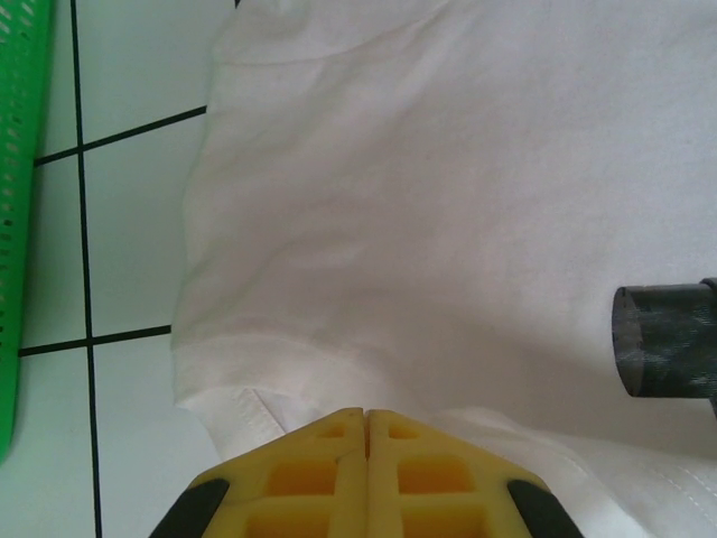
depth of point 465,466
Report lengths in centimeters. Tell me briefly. The estimated depth of point 465,466 from the camera is 6.8 cm.
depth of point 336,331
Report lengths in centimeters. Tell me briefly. The estimated depth of point 336,331 from the camera is 17.7 cm.
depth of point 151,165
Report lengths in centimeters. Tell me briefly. The estimated depth of point 151,165 from the camera is 21.3 cm.
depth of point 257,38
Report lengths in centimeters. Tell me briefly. The estimated depth of point 257,38 from the camera is 20.2 cm.
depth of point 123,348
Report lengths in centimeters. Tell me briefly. The estimated depth of point 123,348 from the camera is 20.7 cm.
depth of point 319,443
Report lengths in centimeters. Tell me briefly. The estimated depth of point 319,443 from the camera is 7.6 cm.
